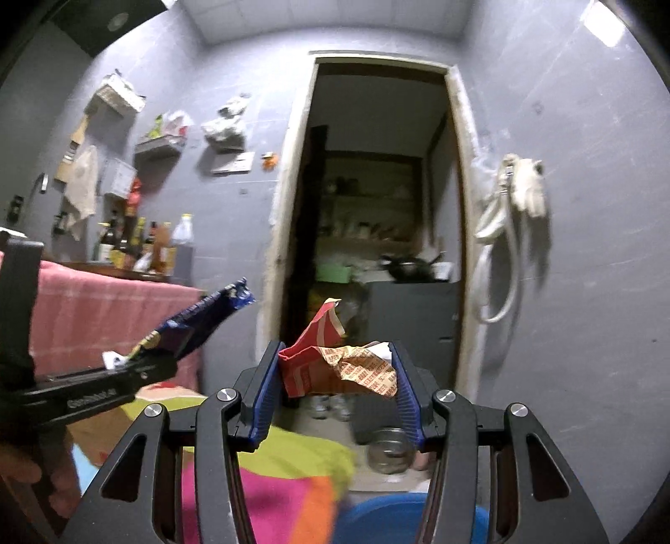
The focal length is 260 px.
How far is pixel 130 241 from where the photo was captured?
0.729 m

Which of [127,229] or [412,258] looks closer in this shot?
[127,229]

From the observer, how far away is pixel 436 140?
1692mm

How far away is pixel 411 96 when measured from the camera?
1.327 meters

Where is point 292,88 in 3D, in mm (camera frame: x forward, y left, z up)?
(902, 178, 846)

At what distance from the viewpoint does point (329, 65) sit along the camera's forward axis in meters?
0.977

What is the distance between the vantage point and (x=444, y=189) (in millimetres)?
1598

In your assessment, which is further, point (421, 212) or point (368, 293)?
point (421, 212)

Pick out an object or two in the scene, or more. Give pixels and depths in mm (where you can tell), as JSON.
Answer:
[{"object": "open doorway", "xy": [377, 234], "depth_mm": 2106}, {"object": "metal bowl", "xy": [387, 454], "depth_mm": 869}, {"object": "blue bin", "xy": [402, 519]}]

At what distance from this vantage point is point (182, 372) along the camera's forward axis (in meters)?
0.644

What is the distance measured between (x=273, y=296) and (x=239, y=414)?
78.4cm

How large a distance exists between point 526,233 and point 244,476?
3.045ft

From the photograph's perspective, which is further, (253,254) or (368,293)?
(368,293)

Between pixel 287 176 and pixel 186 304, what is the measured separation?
558 mm

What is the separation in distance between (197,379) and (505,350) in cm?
105.2

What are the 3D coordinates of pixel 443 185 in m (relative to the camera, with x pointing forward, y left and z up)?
(1.604, -0.779, 0.657)

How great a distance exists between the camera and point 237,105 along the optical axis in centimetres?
83.0

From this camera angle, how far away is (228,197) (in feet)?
2.839
